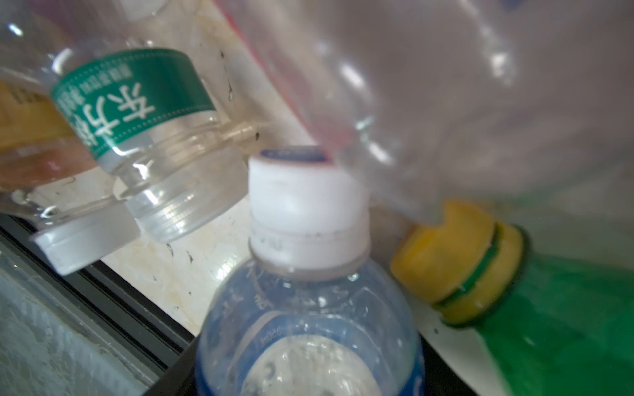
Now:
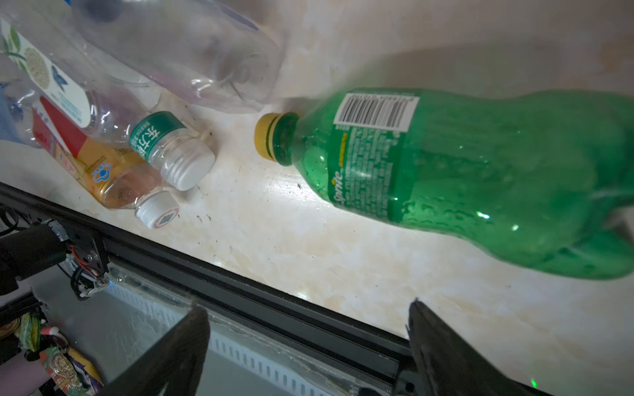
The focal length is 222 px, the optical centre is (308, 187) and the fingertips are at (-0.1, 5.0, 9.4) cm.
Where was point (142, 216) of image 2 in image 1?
[53, 247]
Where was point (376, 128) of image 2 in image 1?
out of view
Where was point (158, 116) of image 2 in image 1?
[160, 65]
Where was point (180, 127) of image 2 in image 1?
[204, 108]
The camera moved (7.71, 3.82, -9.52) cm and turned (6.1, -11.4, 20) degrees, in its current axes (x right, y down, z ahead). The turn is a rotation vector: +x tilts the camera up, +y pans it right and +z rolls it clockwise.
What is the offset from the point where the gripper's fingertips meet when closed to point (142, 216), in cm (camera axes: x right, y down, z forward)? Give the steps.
Match in image 1: (53, 247)
Lens distortion: small
Without the rotation = (53, 247) rotated by (-6.1, 11.4, -20) degrees = (160, 328)
Shift in y = 328 − 216 = 112 px
Pixels from centre = 328 − 187 = 141 px
Depth = (focal length × move down − pixels from centre × move ahead) ÷ shift = (222 × 3.82 − 141 × (-9.52)) ÷ 112 = (848.04 − (-1342.32)) ÷ 112 = 2190.36 ÷ 112 = 19.6 cm
Right of the camera ≈ -14.6 cm
Down from the camera ≈ 2.4 cm
From the fingertips = (right, down, depth) − fingertips = (-14.6, 2.4, 19.6) − (-0.1, 5.0, 9.4) = (-14.5, -2.6, 10.2) cm
Would closing now pinch that exact spot? no
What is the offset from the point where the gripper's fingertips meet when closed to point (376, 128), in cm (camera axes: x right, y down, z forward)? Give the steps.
Match in image 1: out of view, so can't triangulate
Depth ≈ 8.7 cm
Right of the camera = (x − centre x) × depth ÷ focal length = (376 − 308) × 8.7 ÷ 222 = 2.7 cm
Down from the camera = (y − centre y) × depth ÷ focal length = (128 − 187) × 8.7 ÷ 222 = -2.3 cm
From the fingertips = (right, down, depth) − fingertips = (2.7, -2.3, 8.7) − (-0.1, 5.0, 9.4) = (2.8, -7.3, -0.7) cm
Would closing now pinch that exact spot? no
